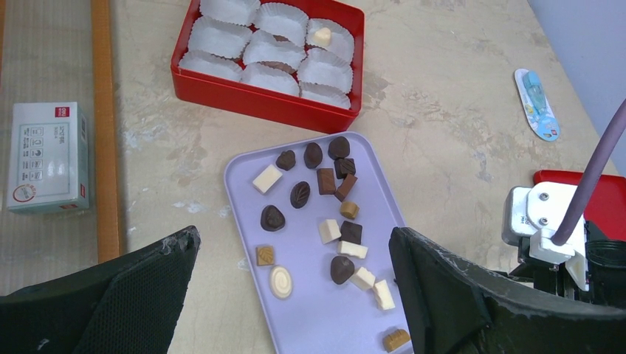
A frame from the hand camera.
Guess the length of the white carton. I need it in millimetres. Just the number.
114
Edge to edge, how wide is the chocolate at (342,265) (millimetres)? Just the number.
31
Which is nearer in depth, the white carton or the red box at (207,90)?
white carton
